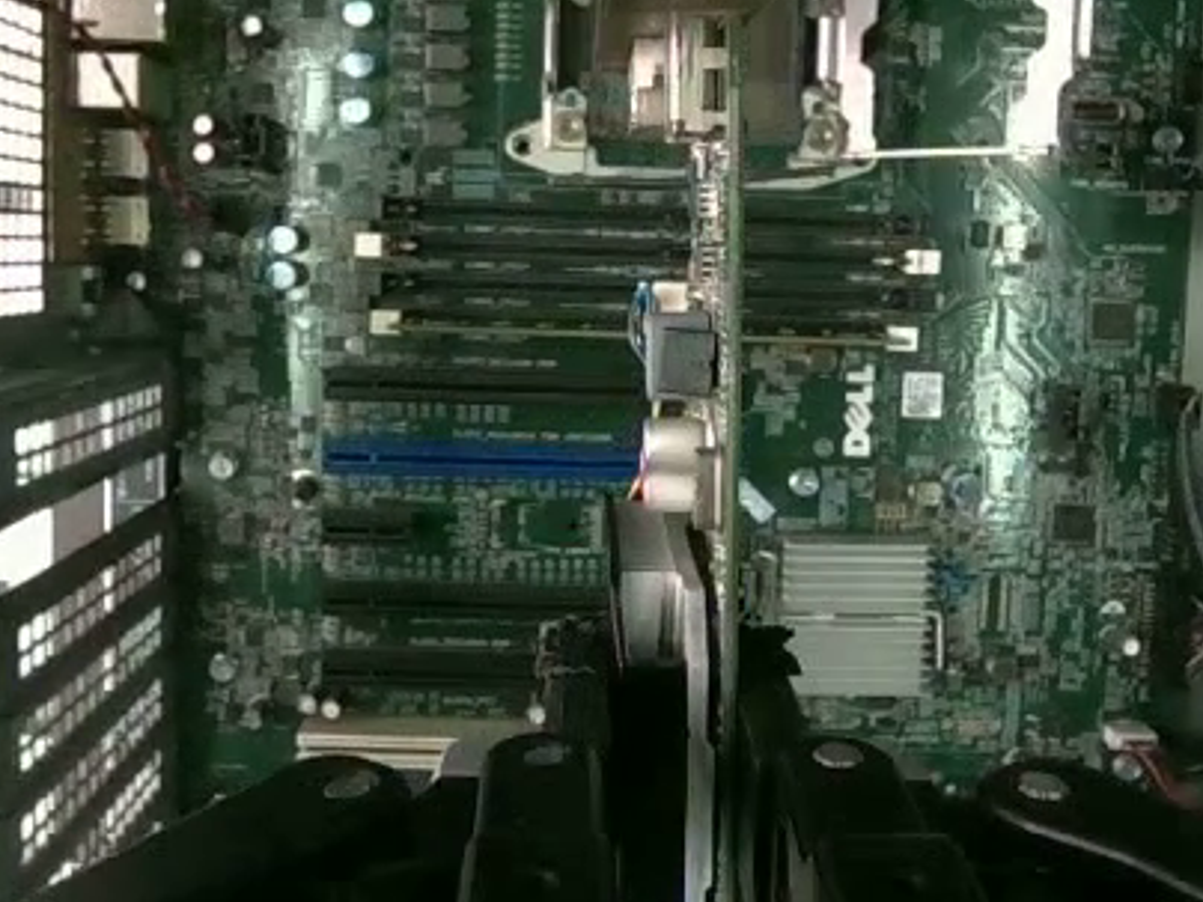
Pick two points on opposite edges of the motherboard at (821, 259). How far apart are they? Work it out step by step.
Actual size ≈ 29.0 cm
Endpoints: (149, 252), (1185, 264)
Size in the image = √((1185 - 149)² + (264 - 252)²) = 1036 px
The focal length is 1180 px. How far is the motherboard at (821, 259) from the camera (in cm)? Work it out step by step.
Distance = focal length · actual size / size in the image = 1180 · 29.0 / 1036 = 33.0 cm
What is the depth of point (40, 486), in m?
0.25
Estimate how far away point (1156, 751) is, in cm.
33.3
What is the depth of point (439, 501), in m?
0.33
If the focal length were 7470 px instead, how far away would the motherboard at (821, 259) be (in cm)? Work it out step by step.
Distance = focal length · actual size / size in the image = 7470 · 29.0 / 1036 = 209.1 cm
